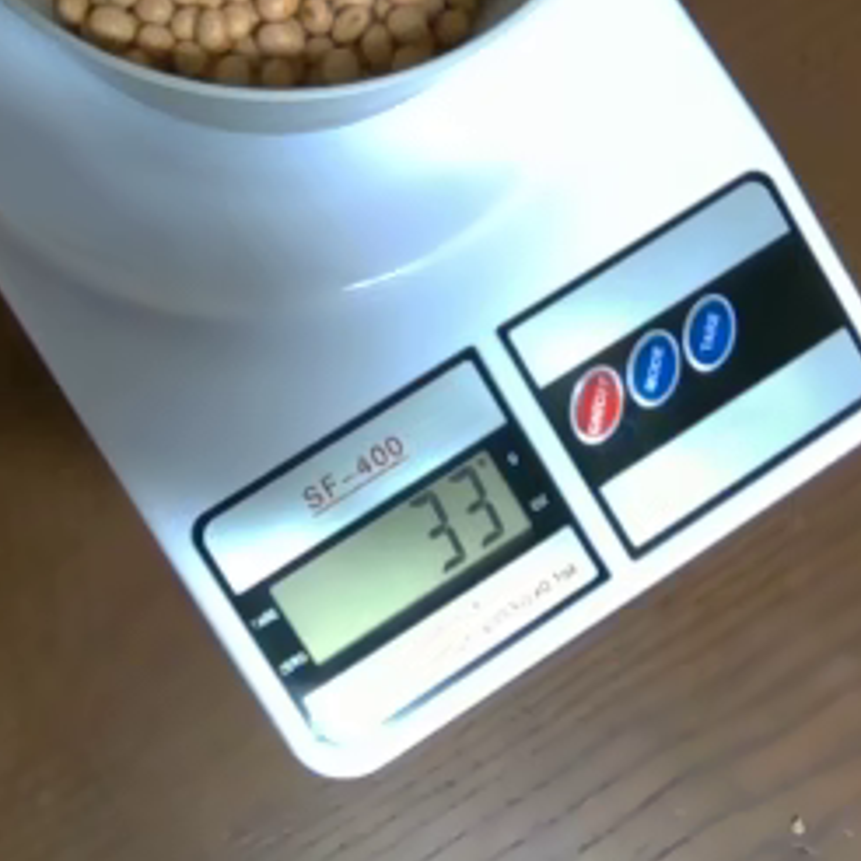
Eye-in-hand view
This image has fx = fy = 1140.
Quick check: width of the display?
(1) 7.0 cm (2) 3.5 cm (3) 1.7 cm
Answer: 3
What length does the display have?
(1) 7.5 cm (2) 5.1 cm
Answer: 2
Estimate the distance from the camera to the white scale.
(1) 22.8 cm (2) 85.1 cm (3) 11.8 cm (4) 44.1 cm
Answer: 1
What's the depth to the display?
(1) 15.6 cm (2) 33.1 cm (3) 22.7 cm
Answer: 3
